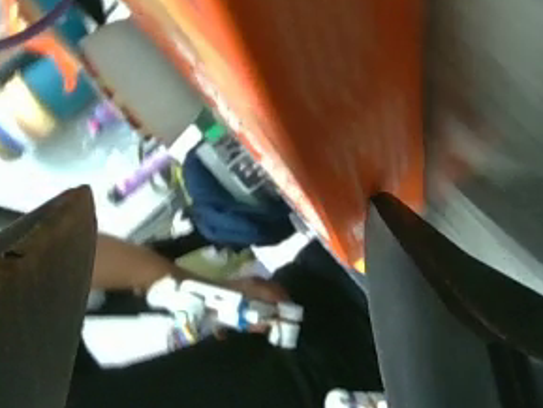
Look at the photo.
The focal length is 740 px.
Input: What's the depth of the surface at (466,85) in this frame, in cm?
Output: 10.4 cm
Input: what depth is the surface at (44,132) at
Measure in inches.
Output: 106.2 in
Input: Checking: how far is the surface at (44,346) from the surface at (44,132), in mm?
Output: 2721 mm
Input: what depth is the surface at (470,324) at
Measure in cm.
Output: 8.3 cm
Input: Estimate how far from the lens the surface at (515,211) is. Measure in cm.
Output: 12.8 cm
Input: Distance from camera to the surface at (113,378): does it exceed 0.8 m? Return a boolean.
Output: true
